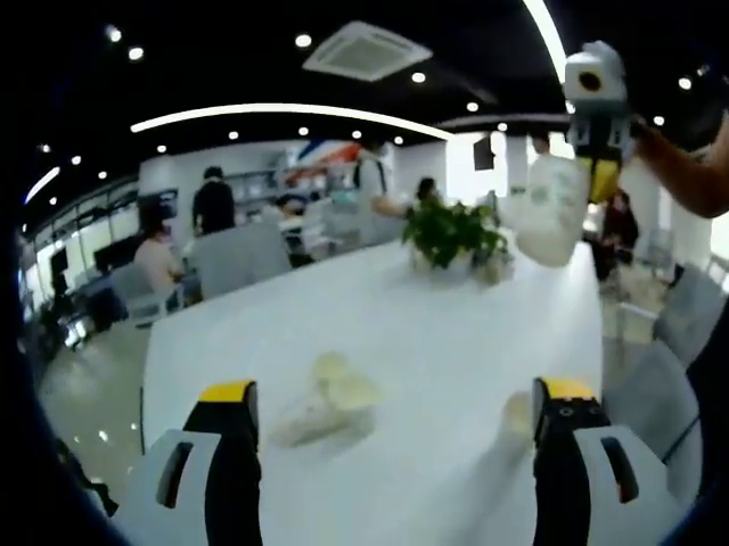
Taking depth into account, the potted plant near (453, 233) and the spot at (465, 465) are 0.651 meters apart.
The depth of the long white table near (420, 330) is 0.590 meters.
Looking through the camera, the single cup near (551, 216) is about 0.149 meters away.
